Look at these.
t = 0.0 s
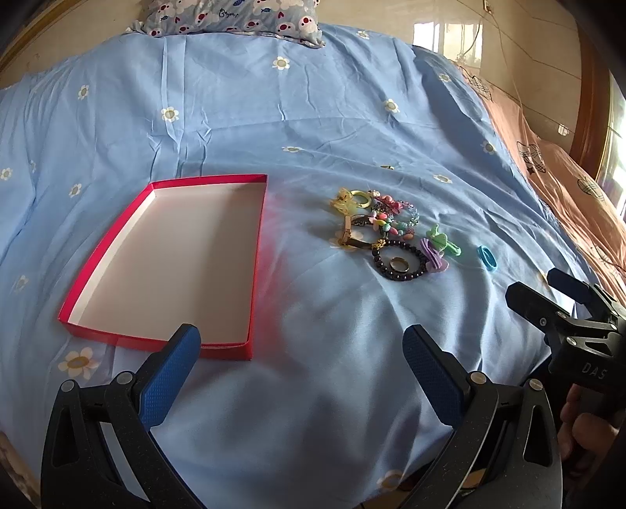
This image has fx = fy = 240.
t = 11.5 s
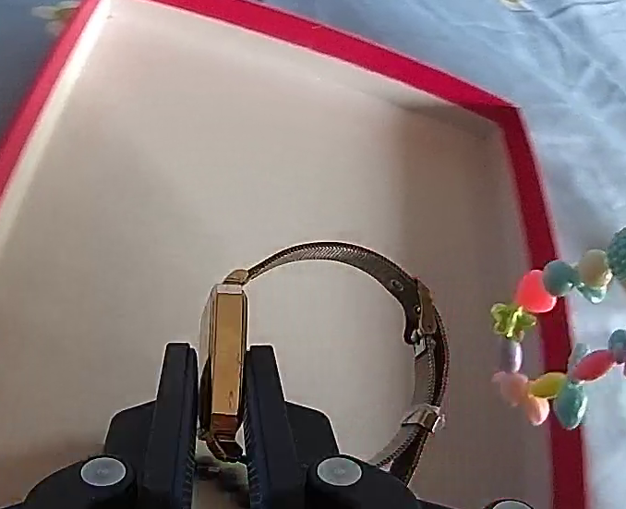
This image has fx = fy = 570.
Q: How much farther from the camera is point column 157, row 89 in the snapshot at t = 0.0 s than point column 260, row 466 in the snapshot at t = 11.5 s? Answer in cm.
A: 33.4 centimetres
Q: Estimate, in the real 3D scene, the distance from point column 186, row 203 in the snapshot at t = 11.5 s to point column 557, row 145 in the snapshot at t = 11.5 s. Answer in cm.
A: 22.7 centimetres
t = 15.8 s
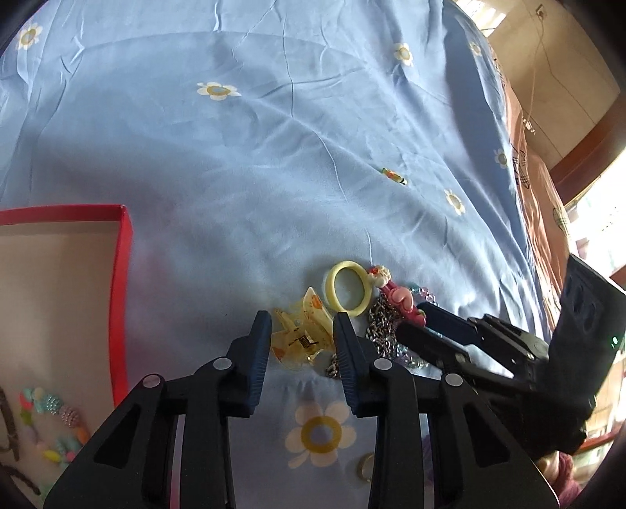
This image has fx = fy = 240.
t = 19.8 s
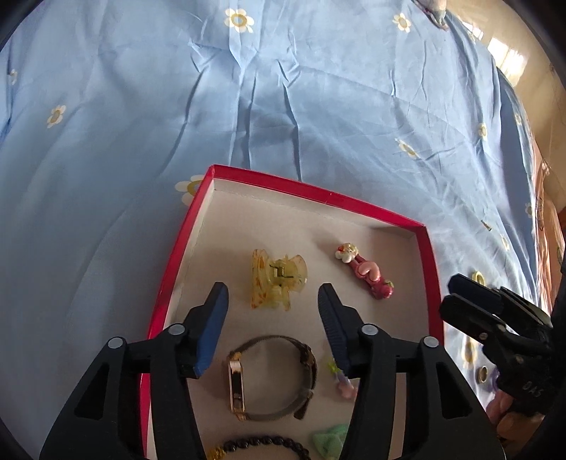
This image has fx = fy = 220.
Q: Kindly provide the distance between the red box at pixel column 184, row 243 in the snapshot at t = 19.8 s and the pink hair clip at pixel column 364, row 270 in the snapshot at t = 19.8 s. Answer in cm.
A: 13.5 centimetres
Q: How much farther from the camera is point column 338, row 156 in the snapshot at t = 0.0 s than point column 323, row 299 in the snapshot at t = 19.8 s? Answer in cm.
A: 36.1 centimetres
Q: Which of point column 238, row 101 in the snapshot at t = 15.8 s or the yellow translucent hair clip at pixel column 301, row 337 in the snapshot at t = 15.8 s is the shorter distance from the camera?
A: the yellow translucent hair clip at pixel column 301, row 337 in the snapshot at t = 15.8 s
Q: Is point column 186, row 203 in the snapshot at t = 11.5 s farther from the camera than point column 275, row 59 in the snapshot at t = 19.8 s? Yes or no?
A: no
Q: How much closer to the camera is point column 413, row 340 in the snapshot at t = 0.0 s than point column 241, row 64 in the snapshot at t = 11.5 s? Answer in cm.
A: 15.3 centimetres
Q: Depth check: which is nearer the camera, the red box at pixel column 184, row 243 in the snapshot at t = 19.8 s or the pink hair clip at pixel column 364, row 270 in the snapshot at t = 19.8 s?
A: the red box
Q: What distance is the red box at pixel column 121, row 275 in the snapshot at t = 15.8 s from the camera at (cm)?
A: 10.2 centimetres
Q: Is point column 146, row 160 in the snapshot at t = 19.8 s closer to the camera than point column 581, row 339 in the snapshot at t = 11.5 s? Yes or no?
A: yes
